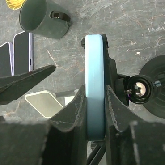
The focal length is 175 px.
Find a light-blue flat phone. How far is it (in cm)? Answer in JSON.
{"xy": [93, 59], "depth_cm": 11.7}
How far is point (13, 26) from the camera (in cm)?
56.3
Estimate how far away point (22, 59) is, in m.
0.500
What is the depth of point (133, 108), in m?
0.336
